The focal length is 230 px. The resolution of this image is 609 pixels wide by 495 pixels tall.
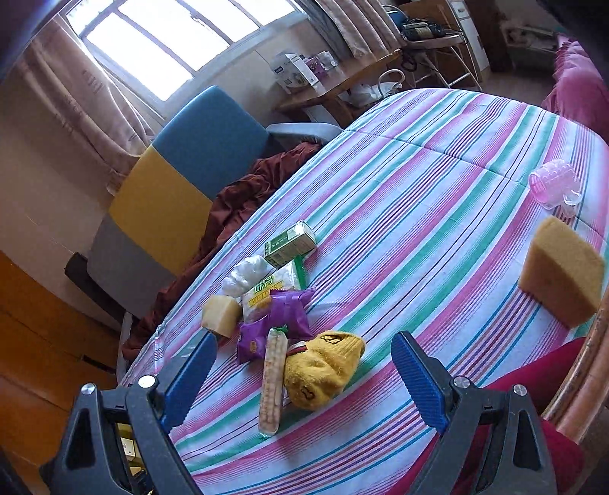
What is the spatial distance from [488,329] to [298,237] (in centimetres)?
24.4

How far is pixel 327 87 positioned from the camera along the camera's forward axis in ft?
2.322

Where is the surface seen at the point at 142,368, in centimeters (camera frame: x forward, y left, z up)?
(47.8, 43.0, -27.4)

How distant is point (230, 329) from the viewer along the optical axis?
1.057 feet

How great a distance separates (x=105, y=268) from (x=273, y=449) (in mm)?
1181

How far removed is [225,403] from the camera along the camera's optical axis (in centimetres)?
26.4

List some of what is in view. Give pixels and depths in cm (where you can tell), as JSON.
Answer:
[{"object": "small sponge", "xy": [221, 316], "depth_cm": 31.2}, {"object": "green box", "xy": [291, 244], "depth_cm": 31.3}, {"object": "yellow knit hat", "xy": [323, 371], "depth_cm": 17.0}, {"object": "pink plastic cup", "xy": [551, 185]}, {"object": "big sponge", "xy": [561, 272]}, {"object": "white wad", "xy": [245, 275], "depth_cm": 33.7}]

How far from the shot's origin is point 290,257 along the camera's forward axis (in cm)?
32.9

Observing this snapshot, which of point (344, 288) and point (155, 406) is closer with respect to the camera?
point (155, 406)

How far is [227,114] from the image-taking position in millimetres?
782

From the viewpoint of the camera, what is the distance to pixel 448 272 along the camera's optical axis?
0.189 meters

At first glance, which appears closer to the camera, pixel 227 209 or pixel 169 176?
pixel 227 209

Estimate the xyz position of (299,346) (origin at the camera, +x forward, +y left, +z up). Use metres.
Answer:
(0.200, 0.003, -0.070)

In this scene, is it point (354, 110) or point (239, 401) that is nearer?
point (239, 401)

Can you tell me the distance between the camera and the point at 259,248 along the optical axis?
0.405 metres

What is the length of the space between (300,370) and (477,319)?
0.153m

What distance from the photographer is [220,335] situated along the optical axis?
13.25 inches

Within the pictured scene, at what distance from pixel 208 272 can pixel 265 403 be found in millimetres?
361
